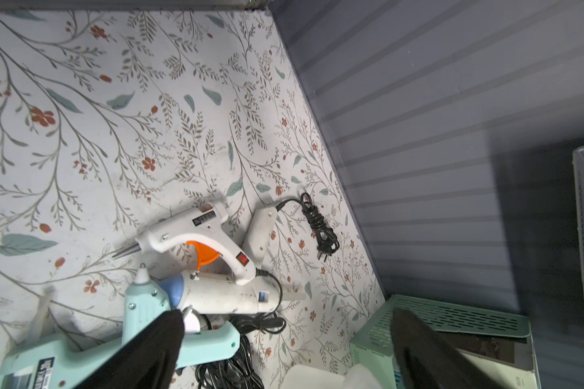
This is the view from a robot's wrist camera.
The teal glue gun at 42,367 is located 21.6cm from the end effector's fingertips.
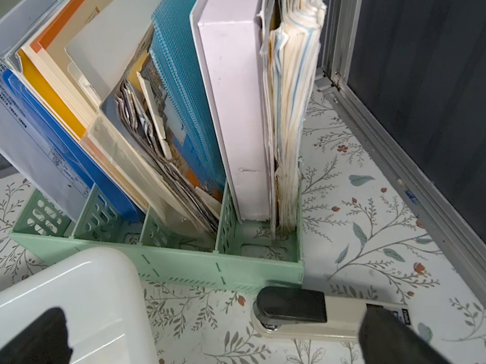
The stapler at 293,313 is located 22.9cm from the end effector's fingertips.
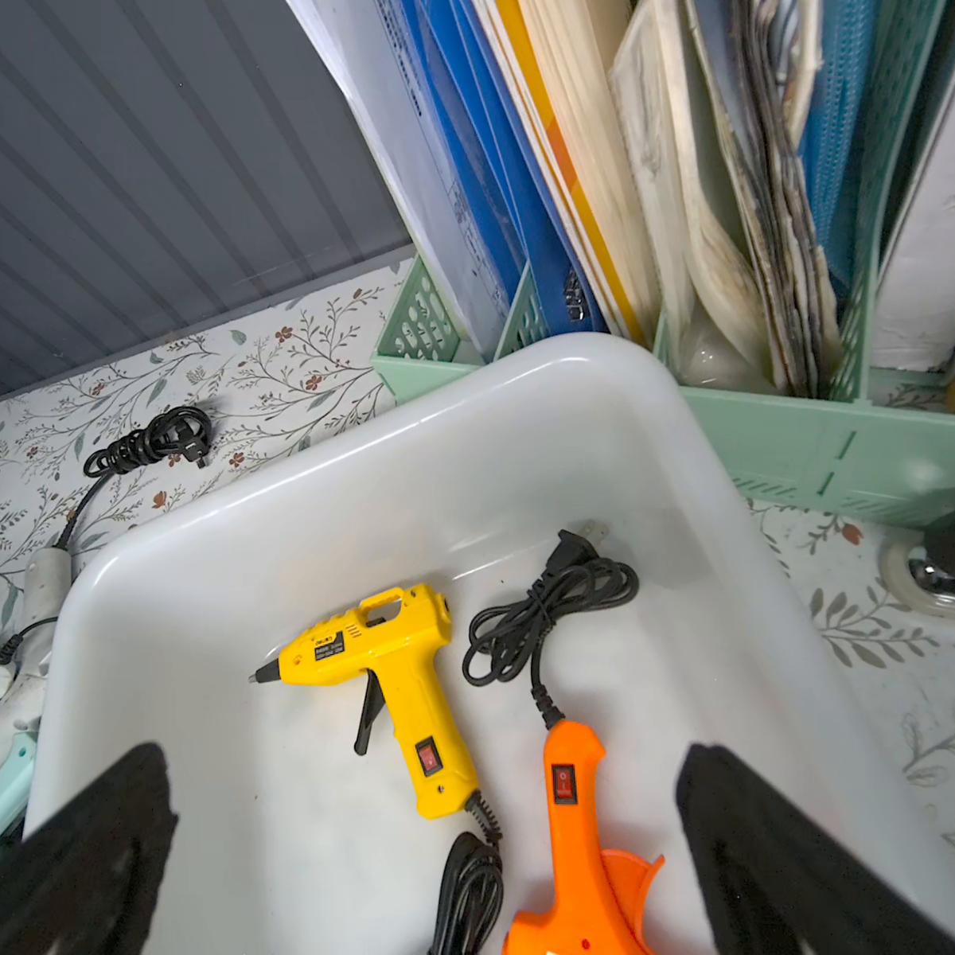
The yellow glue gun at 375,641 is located 21.9cm from the end effector's fingertips.
